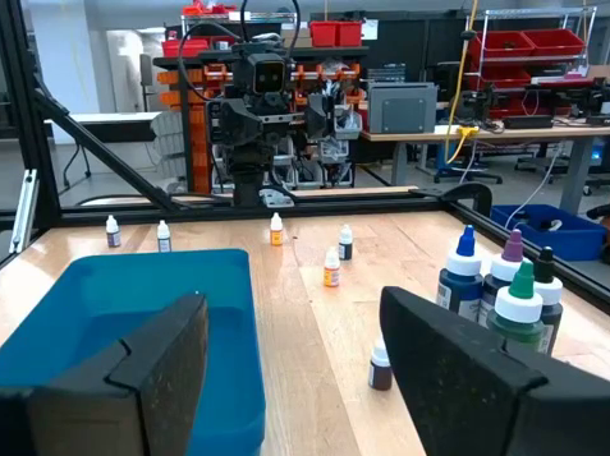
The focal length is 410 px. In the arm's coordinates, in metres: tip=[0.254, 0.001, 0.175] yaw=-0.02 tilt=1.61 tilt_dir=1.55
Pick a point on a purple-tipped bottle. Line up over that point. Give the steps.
Purple-tipped bottle: at (505, 263)
Going straight down, the gripper lands: below the image
Gap right in the image ≈ 0.182 m
Gap up in the image ≈ 0.203 m
Image right, in the arm's axes = (cos(yaw), sin(yaw)) = (cos(-0.02), sin(-0.02)) = (1.000, -0.020)
Image up, in the arm's axes = (-sin(yaw), cos(yaw)) = (0.020, 1.000)
Move = gap right · image right + gap up · image up = 0.182 · (1.000, -0.020) + 0.203 · (0.020, 1.000) = (0.186, 0.199) m
Goal = tip + move = (0.254, 0.001) + (0.186, 0.199) = (0.440, 0.200) m
Distance to move = √(0.186² + 0.199²) = 0.272 m
Lined up before the move (within 0.02 m)? 0.272 ≥ 0.02, so no
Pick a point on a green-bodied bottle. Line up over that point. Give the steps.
Green-bodied bottle: at (514, 318)
Going straight down, the gripper lands: below the image
Gap right in the image ≈ 0.164 m
Gap up in the image ≈ 0.154 m
Image right, in the arm's axes = (cos(yaw), sin(yaw)) = (cos(-0.02), sin(-0.02)) = (1.000, -0.020)
Image up, in the arm's axes = (-sin(yaw), cos(yaw)) = (0.020, 1.000)
Move = gap right · image right + gap up · image up = 0.164 · (1.000, -0.020) + 0.154 · (0.020, 1.000) = (0.167, 0.151) m
Goal = tip + move = (0.254, 0.001) + (0.167, 0.151) = (0.421, 0.152) m
Distance to move = √(0.167² + 0.151²) = 0.225 m
Lined up before the move (within 0.02 m)? 0.225 ≥ 0.02, so no
